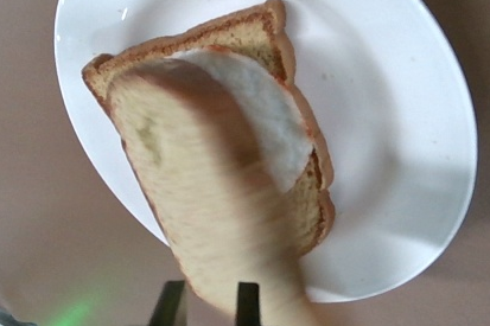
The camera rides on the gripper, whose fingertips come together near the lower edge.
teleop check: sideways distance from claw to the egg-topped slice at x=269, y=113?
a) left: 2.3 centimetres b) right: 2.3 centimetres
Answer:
b
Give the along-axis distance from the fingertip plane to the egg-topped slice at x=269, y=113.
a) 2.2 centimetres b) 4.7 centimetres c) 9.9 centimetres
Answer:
b
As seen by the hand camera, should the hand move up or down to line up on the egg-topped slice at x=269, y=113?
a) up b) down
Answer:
a
